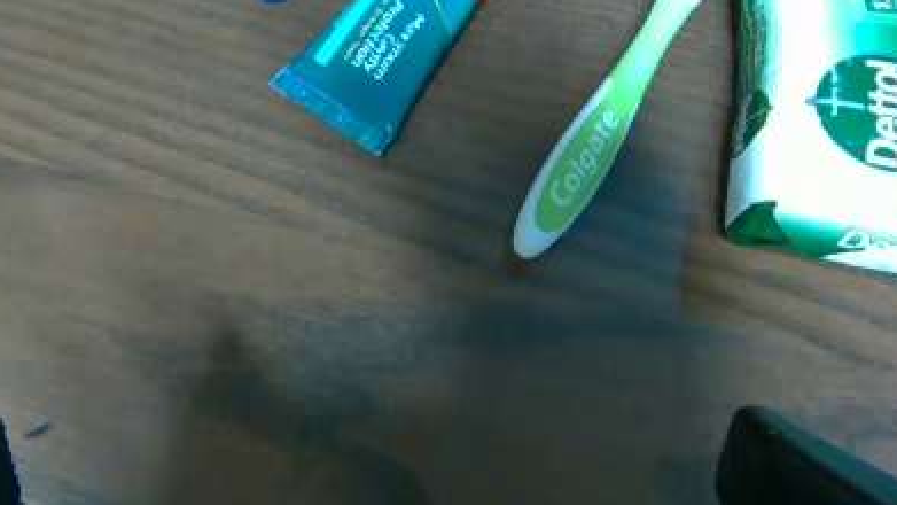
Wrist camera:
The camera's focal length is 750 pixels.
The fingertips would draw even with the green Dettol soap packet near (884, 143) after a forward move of 69 mm.
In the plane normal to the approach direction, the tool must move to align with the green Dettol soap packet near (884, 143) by 111 mm to the right and 14 mm up.
